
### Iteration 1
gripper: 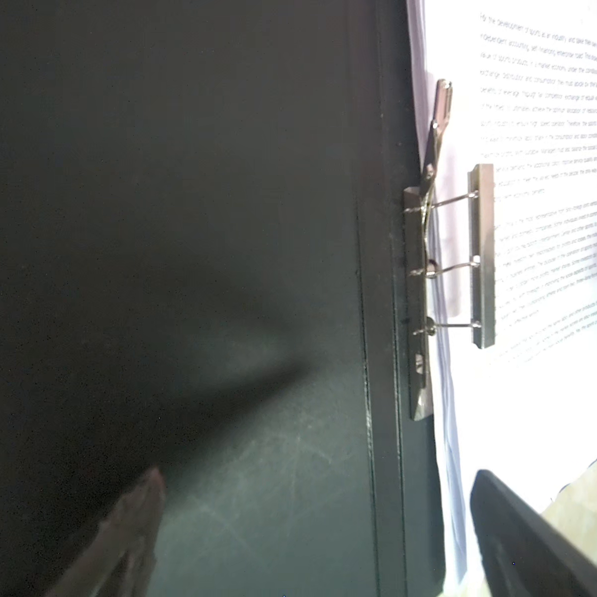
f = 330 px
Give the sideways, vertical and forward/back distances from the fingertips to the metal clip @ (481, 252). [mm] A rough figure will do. right by 67 millimeters, up by 44 millimeters and forward by 62 millimeters

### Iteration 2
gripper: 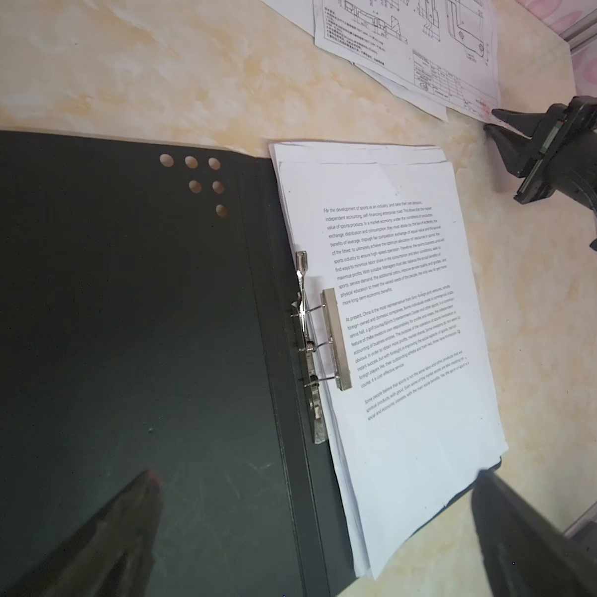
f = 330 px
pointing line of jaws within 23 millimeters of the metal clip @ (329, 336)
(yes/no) no
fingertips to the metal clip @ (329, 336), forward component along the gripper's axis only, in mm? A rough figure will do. 140 millimeters

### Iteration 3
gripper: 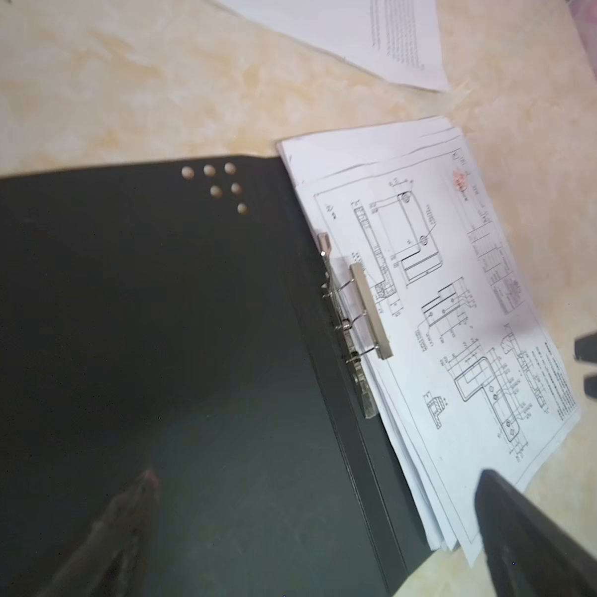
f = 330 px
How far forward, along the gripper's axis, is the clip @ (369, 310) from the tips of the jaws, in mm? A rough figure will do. 149 millimeters

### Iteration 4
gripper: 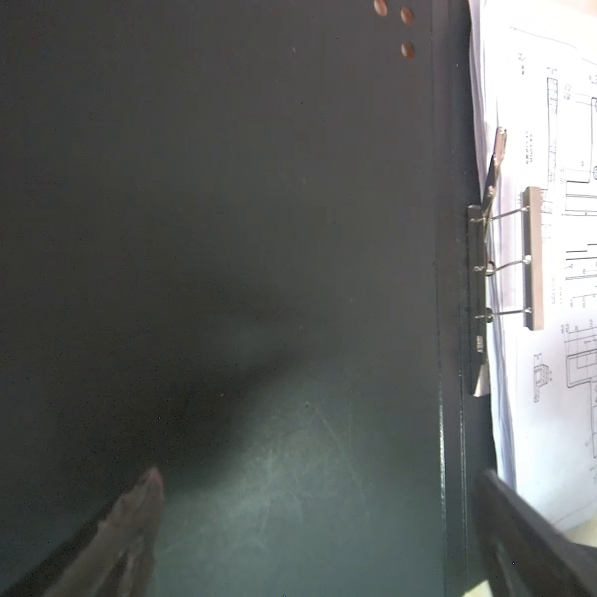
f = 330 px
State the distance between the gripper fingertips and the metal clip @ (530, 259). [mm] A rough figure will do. 151 millimeters

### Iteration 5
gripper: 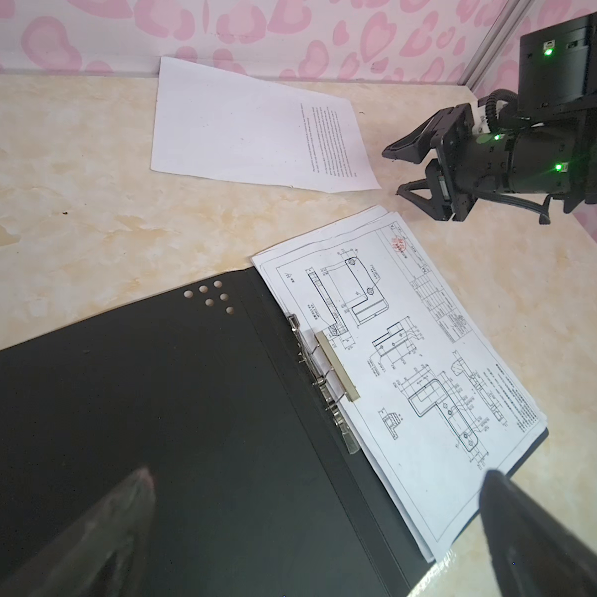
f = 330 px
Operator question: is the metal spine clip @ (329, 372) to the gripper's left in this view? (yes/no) no

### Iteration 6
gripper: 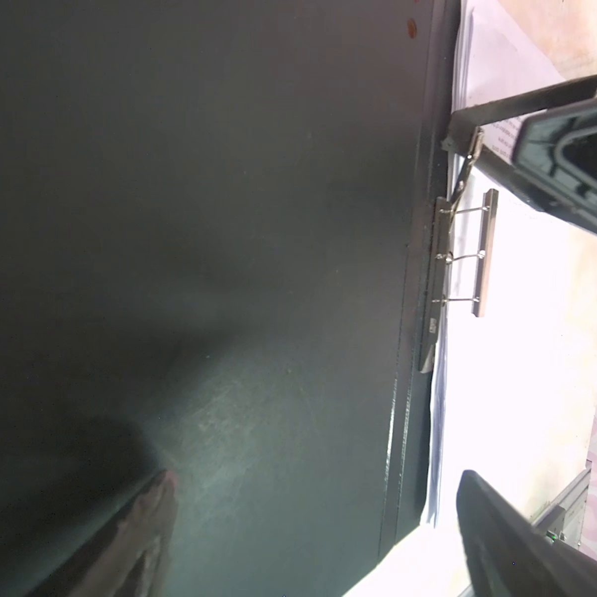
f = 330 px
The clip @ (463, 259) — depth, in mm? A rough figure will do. 195 millimeters
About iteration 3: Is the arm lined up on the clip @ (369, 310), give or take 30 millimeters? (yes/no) no
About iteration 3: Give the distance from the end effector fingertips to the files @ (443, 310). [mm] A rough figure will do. 239 millimeters
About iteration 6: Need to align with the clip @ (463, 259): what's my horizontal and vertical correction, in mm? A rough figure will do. right by 90 millimeters and up by 19 millimeters
